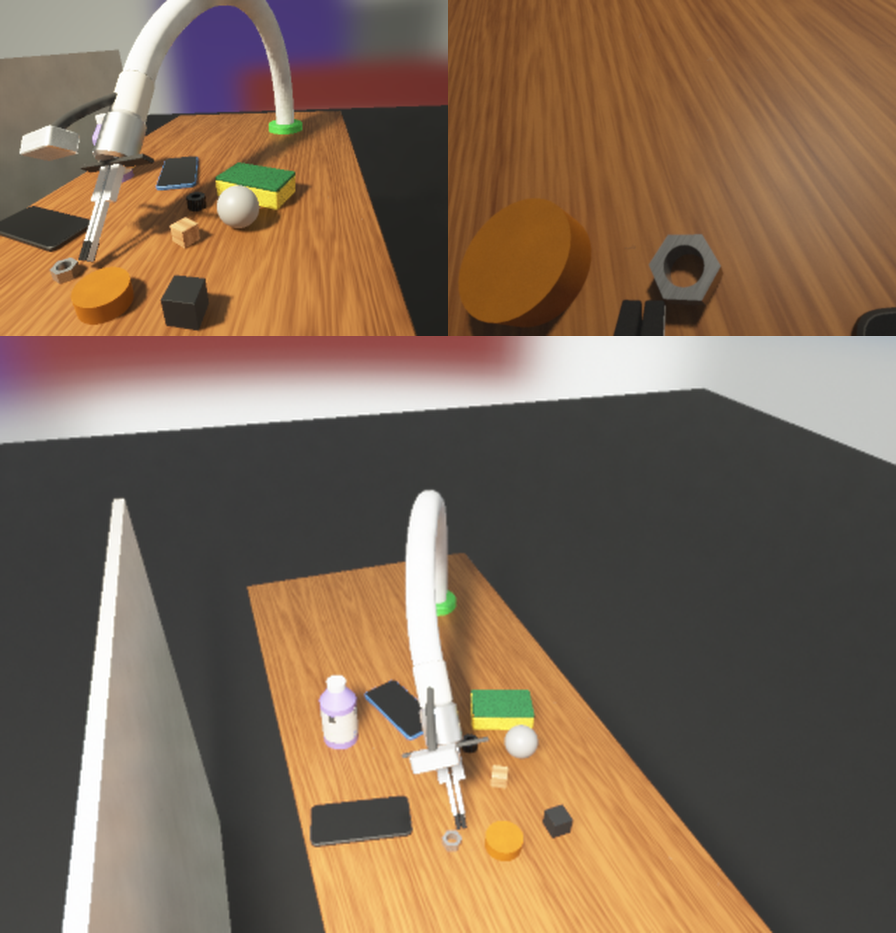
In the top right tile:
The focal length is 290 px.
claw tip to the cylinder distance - 5.7 cm
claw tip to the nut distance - 2.3 cm
